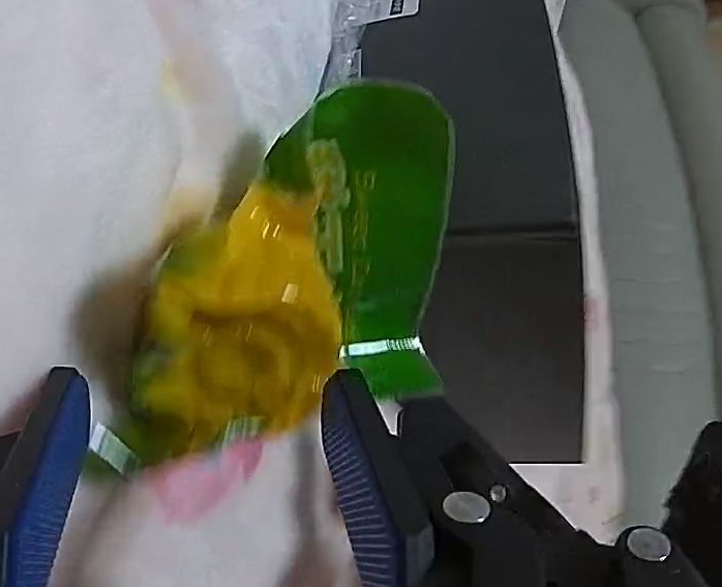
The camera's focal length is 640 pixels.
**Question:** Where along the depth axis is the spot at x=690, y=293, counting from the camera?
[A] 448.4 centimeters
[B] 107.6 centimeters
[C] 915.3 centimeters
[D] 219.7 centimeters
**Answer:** [B]

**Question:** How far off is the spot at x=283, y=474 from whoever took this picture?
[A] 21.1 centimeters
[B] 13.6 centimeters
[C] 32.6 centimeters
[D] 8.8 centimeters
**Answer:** [A]

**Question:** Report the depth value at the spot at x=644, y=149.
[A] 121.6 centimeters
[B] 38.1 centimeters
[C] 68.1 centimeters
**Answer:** [A]

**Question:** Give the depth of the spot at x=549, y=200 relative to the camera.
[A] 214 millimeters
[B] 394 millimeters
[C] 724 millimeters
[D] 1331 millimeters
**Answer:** [A]

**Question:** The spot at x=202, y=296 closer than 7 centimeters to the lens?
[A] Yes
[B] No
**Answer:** [B]

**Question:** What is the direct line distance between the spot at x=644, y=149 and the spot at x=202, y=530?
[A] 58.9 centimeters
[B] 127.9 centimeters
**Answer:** [B]

